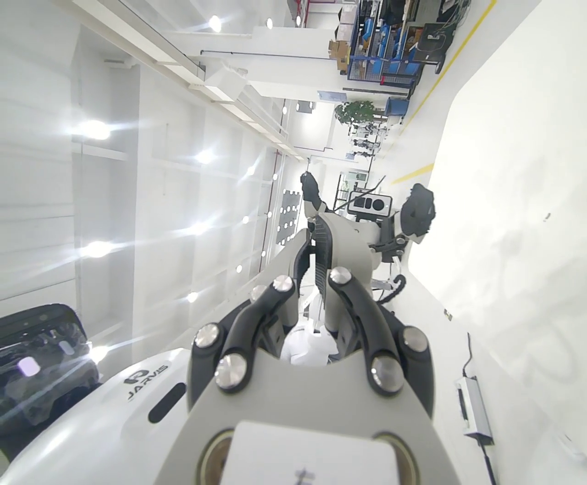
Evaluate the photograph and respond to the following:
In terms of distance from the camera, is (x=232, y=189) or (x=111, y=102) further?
(x=232, y=189)

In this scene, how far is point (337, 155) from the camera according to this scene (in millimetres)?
7367

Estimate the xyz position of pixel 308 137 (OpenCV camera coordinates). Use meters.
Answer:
(-0.104, -3.282, 7.498)

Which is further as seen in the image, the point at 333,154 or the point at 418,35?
the point at 333,154

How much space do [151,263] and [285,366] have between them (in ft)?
16.989

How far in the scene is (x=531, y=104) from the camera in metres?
0.321

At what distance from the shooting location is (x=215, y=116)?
5.128m

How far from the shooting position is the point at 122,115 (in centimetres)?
367.5

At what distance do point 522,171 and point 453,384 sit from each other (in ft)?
5.479

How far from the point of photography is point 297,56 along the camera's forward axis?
4301 millimetres

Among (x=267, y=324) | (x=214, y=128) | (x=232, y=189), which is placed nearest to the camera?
(x=267, y=324)

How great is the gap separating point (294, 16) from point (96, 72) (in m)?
4.891

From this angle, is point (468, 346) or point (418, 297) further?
point (418, 297)

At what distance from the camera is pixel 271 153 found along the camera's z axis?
293.36 inches

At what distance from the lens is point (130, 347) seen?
3957 mm

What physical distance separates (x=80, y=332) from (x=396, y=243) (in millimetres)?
700

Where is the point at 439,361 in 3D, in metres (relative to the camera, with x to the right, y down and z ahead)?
(0.991, 1.039, 1.586)

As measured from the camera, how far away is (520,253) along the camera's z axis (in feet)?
0.914

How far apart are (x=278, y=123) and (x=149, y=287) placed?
5.901m

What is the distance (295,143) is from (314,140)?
0.849 m

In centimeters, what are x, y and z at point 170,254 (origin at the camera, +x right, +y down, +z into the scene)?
(-305.2, 59.9, 441.7)

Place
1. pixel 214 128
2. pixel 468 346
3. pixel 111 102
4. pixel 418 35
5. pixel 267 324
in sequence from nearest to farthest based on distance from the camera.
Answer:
pixel 267 324 < pixel 468 346 < pixel 418 35 < pixel 111 102 < pixel 214 128

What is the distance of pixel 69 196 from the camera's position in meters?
3.211
